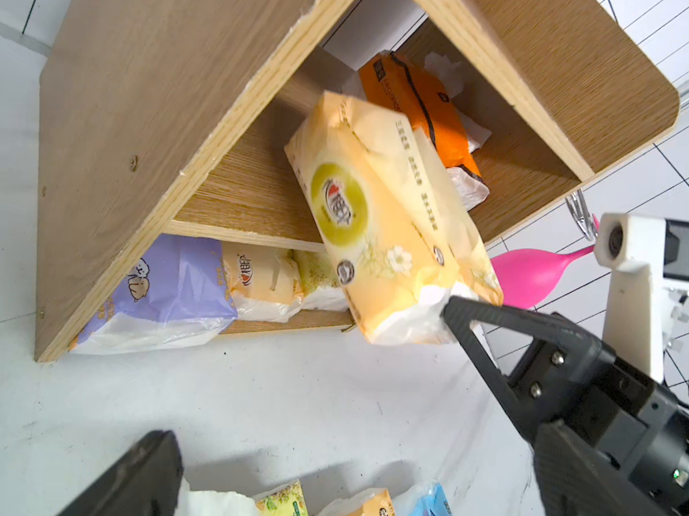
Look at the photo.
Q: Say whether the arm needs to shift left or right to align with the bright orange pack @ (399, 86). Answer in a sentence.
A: With respect to the fingers, the bright orange pack @ (399, 86) is located on the right.
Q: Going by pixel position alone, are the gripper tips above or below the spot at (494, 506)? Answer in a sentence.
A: In the frame, the gripper tips are above the spot at (494, 506).
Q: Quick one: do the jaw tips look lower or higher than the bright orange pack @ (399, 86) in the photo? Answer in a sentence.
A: The jaw tips are lower in the photo.
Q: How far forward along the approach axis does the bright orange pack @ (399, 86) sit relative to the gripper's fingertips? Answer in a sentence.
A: In the gripper's forward direction, the gap from the tips to the bright orange pack @ (399, 86) measures 12.7in.
